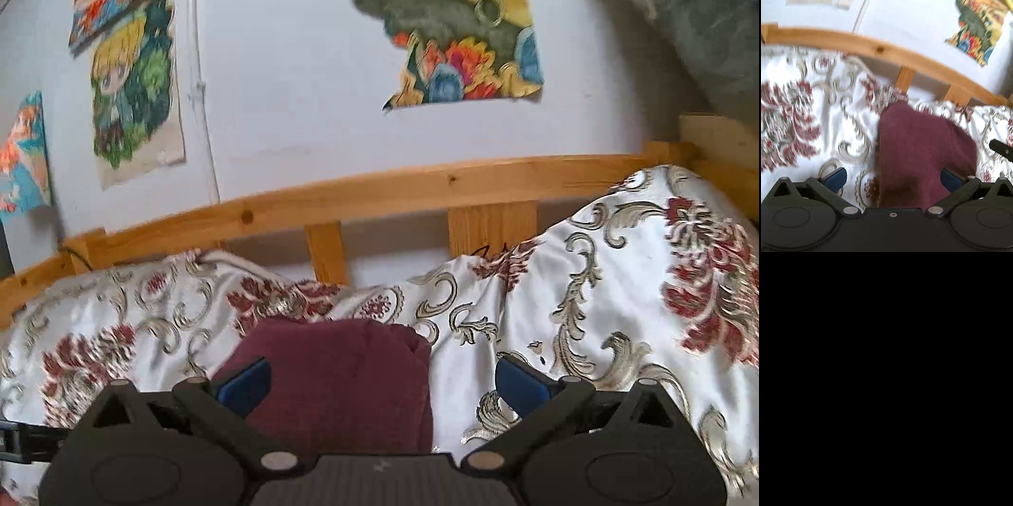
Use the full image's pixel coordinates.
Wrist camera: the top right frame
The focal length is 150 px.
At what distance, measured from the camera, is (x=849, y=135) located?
11.34 inches

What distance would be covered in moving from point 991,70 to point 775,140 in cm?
79.3

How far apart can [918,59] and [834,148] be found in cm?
35.4

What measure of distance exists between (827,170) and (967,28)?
0.64 meters

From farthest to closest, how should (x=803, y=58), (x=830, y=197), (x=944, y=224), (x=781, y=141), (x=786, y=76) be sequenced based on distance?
(x=803, y=58)
(x=786, y=76)
(x=781, y=141)
(x=830, y=197)
(x=944, y=224)

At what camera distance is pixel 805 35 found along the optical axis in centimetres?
32.2

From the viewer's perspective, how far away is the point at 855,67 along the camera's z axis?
0.38 meters

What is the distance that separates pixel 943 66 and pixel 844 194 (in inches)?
18.21

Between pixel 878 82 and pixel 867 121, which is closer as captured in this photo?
pixel 867 121

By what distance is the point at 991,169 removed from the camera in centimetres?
33.5

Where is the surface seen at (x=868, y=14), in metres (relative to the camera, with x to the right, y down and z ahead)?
(-0.066, -0.366, 0.369)

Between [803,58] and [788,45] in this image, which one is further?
[788,45]

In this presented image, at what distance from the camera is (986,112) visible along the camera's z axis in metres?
0.45

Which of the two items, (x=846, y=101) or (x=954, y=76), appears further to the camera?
(x=954, y=76)

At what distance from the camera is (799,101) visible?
24.4 cm

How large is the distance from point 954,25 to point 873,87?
0.39 metres

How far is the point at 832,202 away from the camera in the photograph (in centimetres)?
6.4

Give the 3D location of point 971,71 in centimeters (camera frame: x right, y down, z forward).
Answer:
(35.9, -23.9, 51.6)

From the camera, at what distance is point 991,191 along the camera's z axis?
62mm

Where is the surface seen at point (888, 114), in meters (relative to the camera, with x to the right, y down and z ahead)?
(0.002, -0.027, 0.330)

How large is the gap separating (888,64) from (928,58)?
13.1 cm

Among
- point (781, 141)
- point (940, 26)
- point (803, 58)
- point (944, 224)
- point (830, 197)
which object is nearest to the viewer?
point (944, 224)

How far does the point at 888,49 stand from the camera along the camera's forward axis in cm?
39.1
